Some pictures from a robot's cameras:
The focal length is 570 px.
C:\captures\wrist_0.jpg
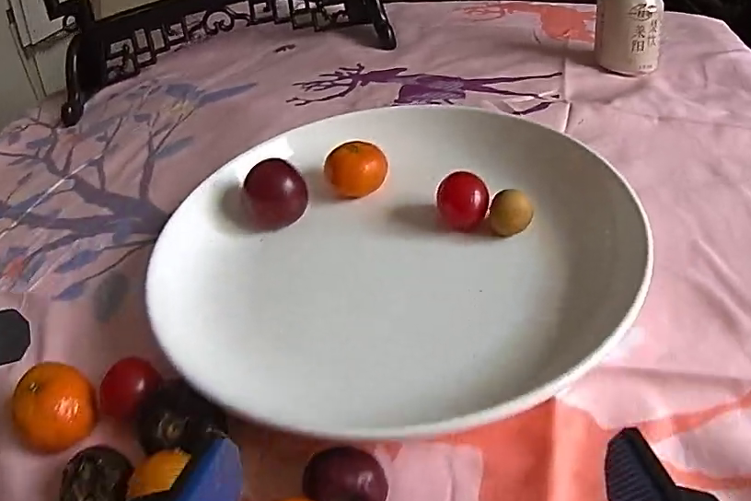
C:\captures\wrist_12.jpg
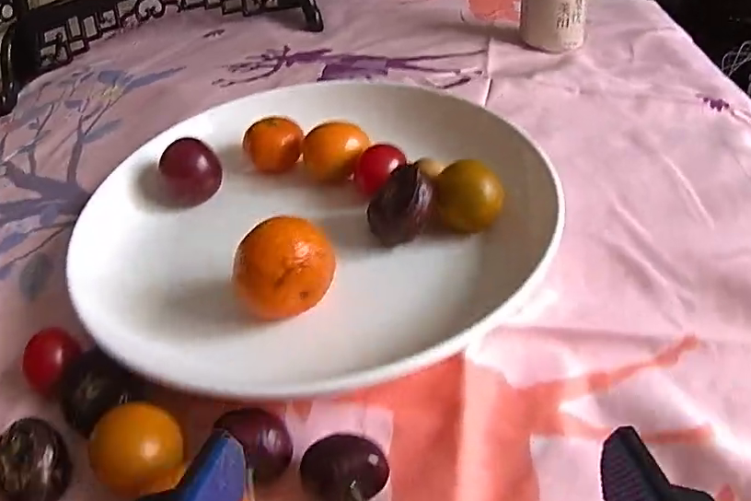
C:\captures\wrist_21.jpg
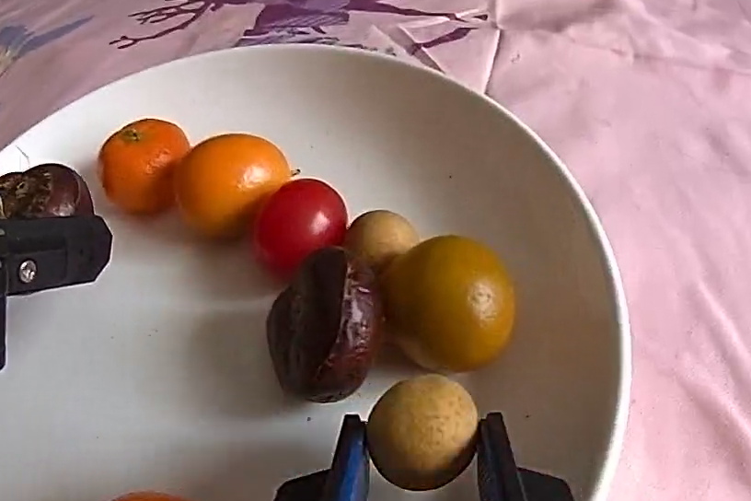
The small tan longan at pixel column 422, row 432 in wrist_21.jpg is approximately 0.023m in width.
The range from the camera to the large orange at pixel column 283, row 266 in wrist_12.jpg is 0.224m.
